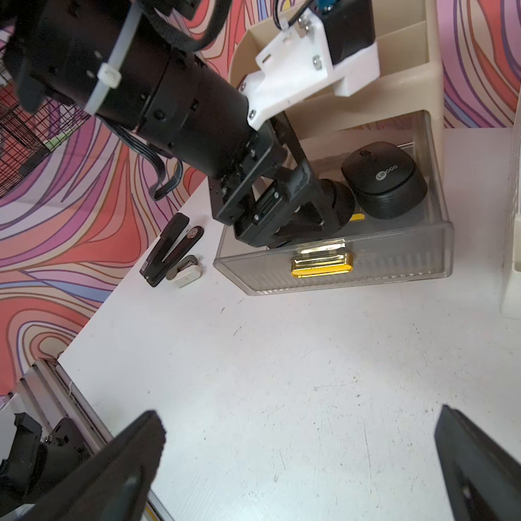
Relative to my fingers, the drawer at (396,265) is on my right.
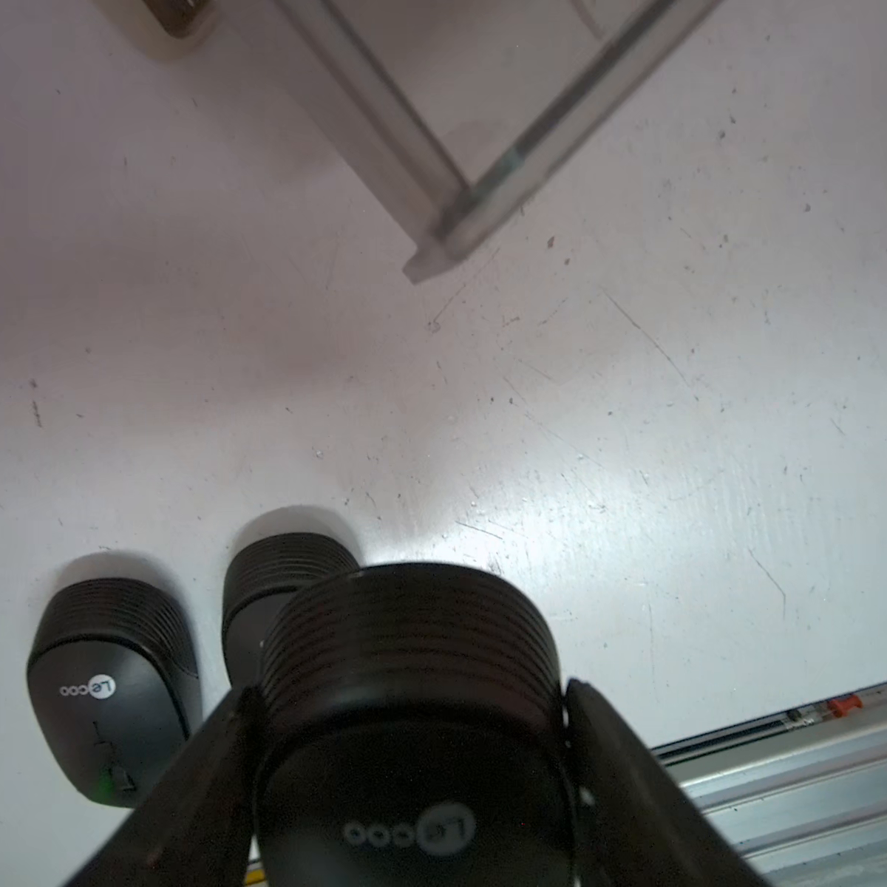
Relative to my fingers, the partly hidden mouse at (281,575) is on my left.
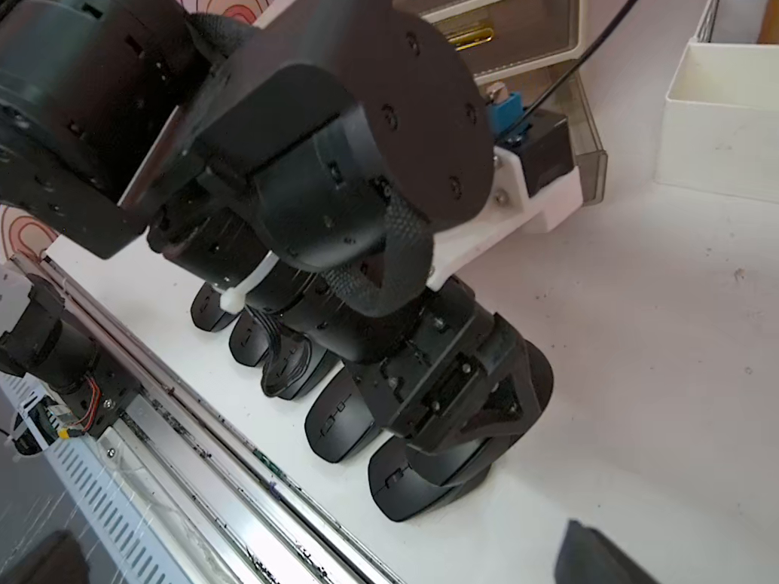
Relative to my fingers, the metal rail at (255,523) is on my left.
